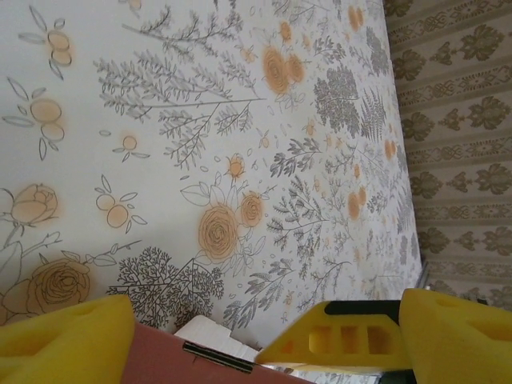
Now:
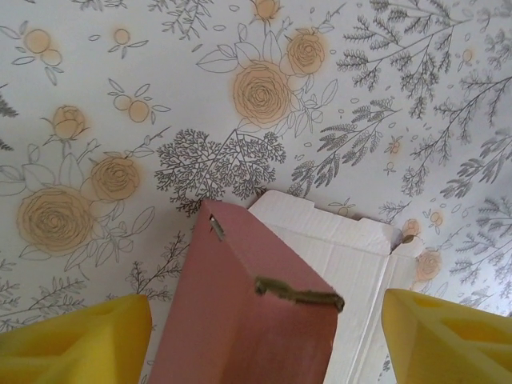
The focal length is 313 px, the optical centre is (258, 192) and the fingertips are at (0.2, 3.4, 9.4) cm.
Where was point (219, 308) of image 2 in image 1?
out of view
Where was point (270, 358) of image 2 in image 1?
out of view
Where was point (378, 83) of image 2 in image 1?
[286, 246]
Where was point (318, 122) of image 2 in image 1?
[249, 267]
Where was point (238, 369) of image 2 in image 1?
out of view
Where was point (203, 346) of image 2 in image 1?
out of view
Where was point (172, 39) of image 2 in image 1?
[168, 163]
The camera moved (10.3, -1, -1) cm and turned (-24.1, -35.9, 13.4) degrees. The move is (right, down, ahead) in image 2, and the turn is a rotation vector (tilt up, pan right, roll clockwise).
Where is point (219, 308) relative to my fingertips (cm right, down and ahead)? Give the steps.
Match in image 1: out of view, so can't triangulate
Depth by eye ≈ 9.9 cm
Right of the camera = (x - centre x) · depth / focal length = (219 - 258) · 9.9 / 313 = -1.2 cm
Down from the camera = (y - centre y) · depth / focal length = (308 - 192) · 9.9 / 313 = 3.7 cm
From the fingertips = (right, down, depth) - fingertips = (-1.2, 3.7, 9.9) - (0.2, 3.4, 9.4) = (-1.4, 0.3, 0.5) cm
Between the fingers? yes
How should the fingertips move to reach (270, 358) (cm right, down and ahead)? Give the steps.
Match in image 1: out of view, so can't triangulate
Depth by eye ≈ 7.9 cm
Right of the camera = (x - centre x) · depth / focal length = (270 - 258) · 7.9 / 313 = 0.3 cm
Down from the camera = (y - centre y) · depth / focal length = (358 - 192) · 7.9 / 313 = 4.2 cm
From the fingertips = (right, down, depth) - fingertips = (0.3, 4.2, 7.9) - (0.2, 3.4, 9.4) = (0.1, 0.8, -1.5) cm
Between the fingers? yes
